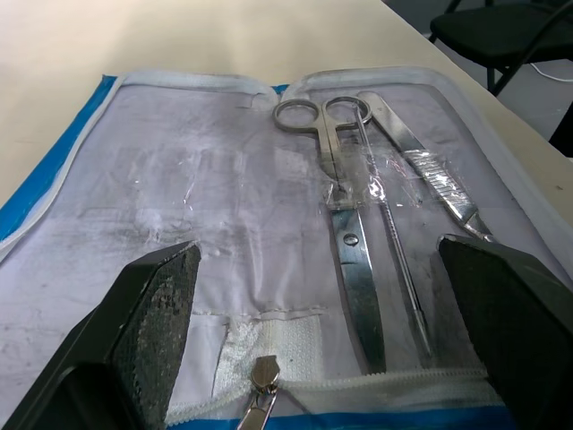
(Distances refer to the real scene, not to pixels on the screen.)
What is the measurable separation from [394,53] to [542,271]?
190mm

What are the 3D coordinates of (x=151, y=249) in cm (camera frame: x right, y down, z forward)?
(-4.4, 1.1, 11.5)

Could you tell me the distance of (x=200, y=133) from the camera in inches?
6.30

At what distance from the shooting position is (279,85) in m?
0.19

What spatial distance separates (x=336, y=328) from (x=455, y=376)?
0.03m

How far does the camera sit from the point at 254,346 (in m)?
0.09

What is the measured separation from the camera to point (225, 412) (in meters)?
0.08

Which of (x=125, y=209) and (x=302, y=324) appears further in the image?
(x=125, y=209)

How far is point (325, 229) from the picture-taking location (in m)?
0.12

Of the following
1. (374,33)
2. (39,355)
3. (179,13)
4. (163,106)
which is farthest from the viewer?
(179,13)

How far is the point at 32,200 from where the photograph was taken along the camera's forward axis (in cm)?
12.7

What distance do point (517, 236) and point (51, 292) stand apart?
0.474 ft

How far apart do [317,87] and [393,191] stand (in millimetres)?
85

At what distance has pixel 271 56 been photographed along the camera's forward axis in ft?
0.76

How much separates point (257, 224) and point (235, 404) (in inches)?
2.22

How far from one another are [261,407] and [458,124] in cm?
13.8

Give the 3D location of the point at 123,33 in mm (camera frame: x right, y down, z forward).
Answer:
(-136, -151, 292)

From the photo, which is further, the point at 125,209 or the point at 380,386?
the point at 125,209

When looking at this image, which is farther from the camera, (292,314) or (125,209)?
(125,209)

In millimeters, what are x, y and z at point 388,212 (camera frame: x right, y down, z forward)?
(34, -1, 119)

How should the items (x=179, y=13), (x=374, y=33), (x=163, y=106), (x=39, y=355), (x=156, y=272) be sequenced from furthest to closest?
(x=179, y=13), (x=374, y=33), (x=163, y=106), (x=39, y=355), (x=156, y=272)

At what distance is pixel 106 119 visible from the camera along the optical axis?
6.55 inches

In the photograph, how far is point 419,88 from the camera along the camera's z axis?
6.98 inches
